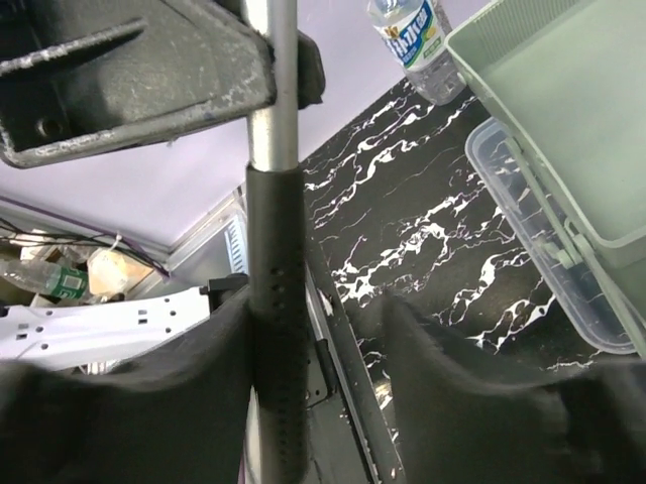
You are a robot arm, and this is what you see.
In this photo, does the spot at pixel (63,54) lie less than 6 cm from the point the shot was taken from?
A: No B: Yes
A
Where along the depth axis is the spot at pixel (176,321), counting from the camera?
A: 40.5 cm B: 19.0 cm
A
camera to the spot at pixel (223,236) distance pls
A: 70.3 cm B: 22.4 cm C: 39.7 cm
A
Is it the spot at pixel (489,143) or the spot at pixel (88,124) that's farther from the camera?
A: the spot at pixel (88,124) B: the spot at pixel (489,143)
B
How far does the camera sit from the spot at pixel (551,76)?
A: 6.0 cm B: 24.3 cm C: 48.8 cm D: 12.1 cm
B
How far is the spot at pixel (523,72) from where the picture was taken?
A: 25.5 cm B: 8.7 cm C: 14.9 cm D: 43.5 cm
A
